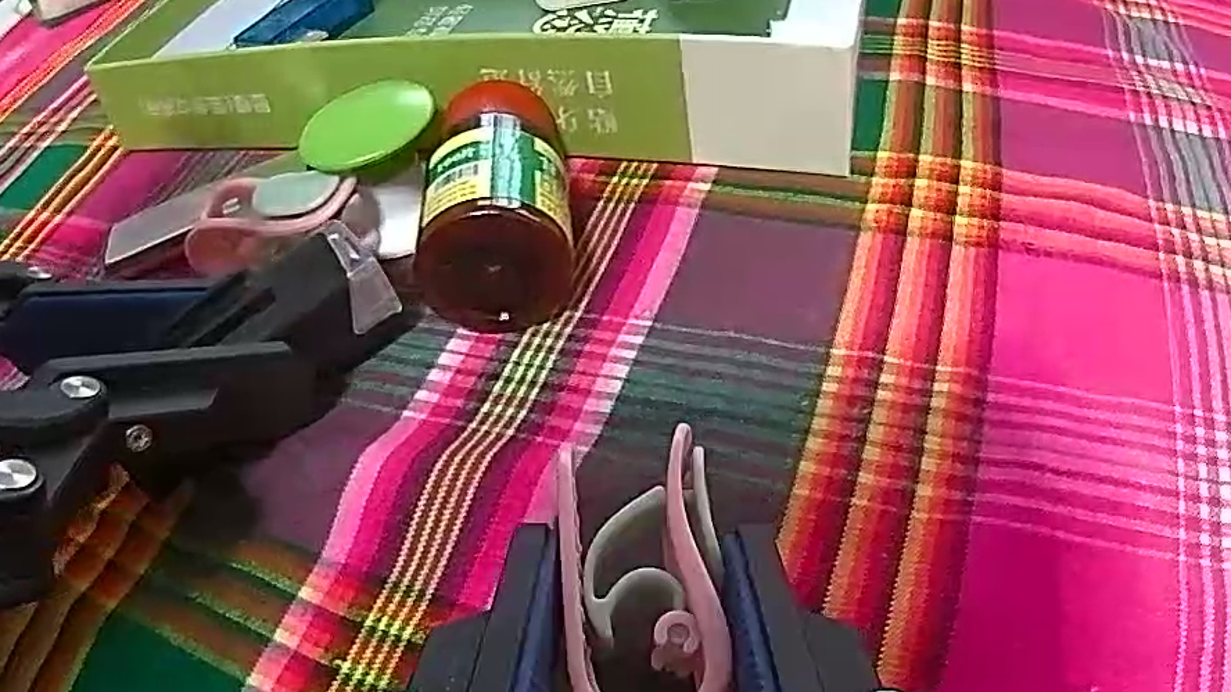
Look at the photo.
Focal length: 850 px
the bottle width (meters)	0.029
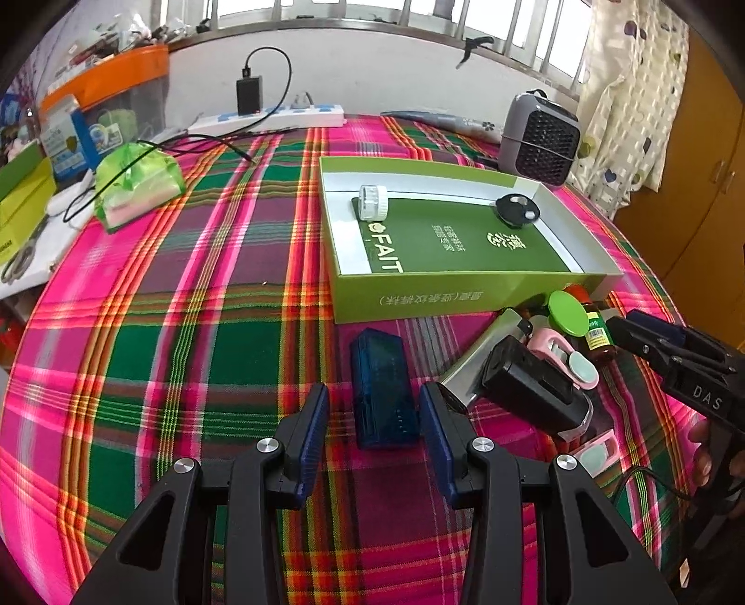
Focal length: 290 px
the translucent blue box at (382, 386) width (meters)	0.026
